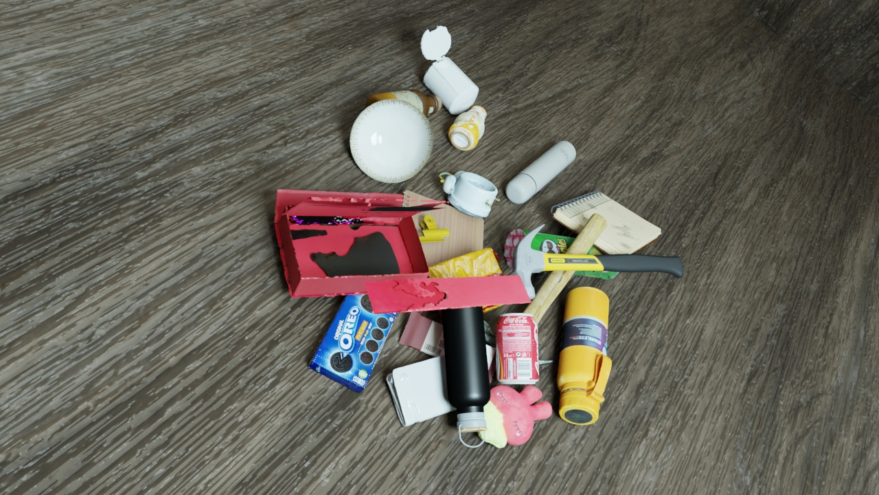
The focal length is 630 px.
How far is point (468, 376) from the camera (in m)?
0.878
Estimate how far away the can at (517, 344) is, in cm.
96.7
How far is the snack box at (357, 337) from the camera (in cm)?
91.3
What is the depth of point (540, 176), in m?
1.262
